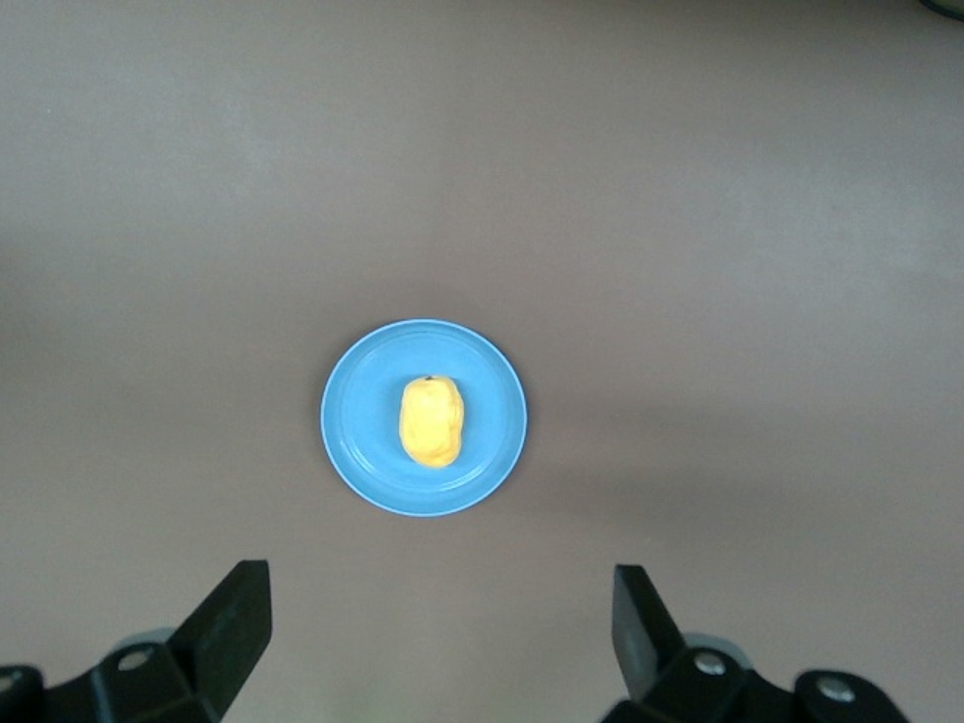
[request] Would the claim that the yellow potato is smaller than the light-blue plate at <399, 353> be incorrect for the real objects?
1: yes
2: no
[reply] 2
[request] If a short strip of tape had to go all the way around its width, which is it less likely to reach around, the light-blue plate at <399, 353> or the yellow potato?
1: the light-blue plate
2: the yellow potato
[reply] 1
